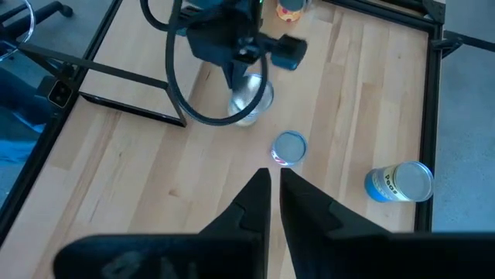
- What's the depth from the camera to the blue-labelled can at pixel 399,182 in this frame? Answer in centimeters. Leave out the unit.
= 41.6
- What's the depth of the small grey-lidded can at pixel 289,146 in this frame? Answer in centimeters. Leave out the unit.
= 48.8
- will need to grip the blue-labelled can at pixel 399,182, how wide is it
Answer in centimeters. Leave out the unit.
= 6.3
